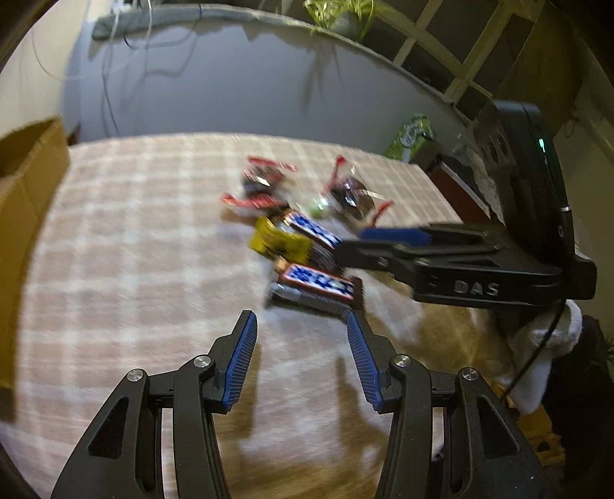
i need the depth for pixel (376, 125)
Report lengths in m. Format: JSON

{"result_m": 0.776}

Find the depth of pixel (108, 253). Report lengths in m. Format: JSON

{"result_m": 0.134}

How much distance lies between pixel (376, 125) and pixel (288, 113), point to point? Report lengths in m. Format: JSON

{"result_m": 0.356}

